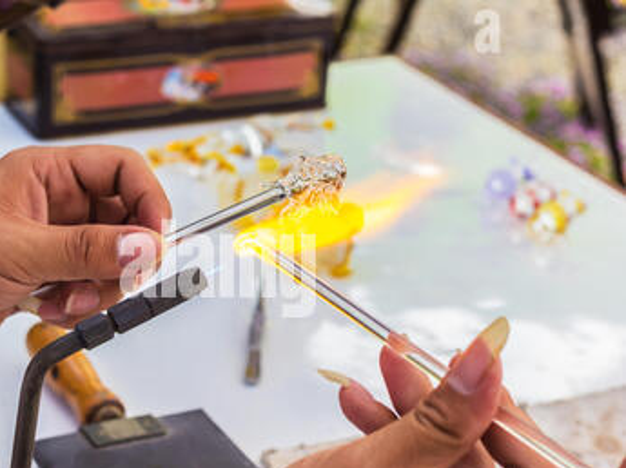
the depth at pixel (78,245) (cm)? A rough figure will do. Don't use digits.
Seventy centimetres.
Which would the camera see as farther away: the black metal tool located at (68,349) or pixel (485,372)?
The black metal tool located at (68,349).
I want to know how far the metal rod located at (229,214) is from the camera. Report lengths in cm. A rough figure will do. Don't use digits.
Sixty-four centimetres.
